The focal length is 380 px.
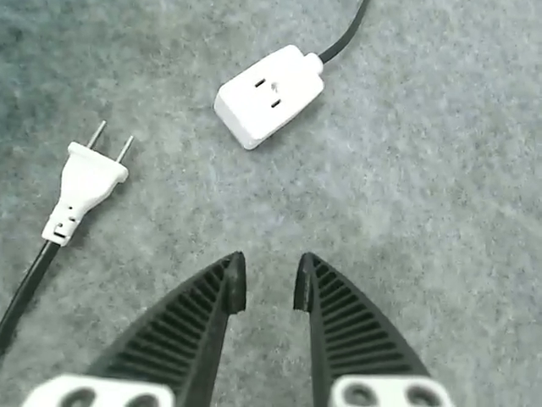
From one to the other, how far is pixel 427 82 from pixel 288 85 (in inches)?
4.20

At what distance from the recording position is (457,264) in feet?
0.733

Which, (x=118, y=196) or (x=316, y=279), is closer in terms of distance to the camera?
(x=316, y=279)

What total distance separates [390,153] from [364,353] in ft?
0.508

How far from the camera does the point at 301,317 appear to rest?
185 mm

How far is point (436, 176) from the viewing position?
0.754ft

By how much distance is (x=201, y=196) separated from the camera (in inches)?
7.05

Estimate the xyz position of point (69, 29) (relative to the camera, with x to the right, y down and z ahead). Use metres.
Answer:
(-0.094, -0.078, 0.172)

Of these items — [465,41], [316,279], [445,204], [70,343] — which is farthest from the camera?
[465,41]

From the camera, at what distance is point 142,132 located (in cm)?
17.5

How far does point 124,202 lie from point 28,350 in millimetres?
67

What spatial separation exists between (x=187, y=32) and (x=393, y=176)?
0.439 feet

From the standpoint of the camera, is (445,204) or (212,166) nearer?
(212,166)

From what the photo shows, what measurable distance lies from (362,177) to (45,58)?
16.2 centimetres

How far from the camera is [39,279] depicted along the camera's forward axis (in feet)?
0.492

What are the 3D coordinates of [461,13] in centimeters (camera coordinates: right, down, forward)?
(12.5, -13.0, 26.3)

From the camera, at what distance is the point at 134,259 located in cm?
16.5

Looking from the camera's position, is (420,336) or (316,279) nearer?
(316,279)

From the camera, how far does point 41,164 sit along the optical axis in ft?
0.521

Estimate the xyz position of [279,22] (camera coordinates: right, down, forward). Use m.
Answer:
(0.000, -0.099, 0.210)

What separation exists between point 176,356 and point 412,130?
0.195 meters

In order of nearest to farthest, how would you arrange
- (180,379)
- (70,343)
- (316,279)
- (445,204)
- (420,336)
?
(180,379) < (316,279) < (70,343) < (420,336) < (445,204)

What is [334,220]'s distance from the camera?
0.200 meters
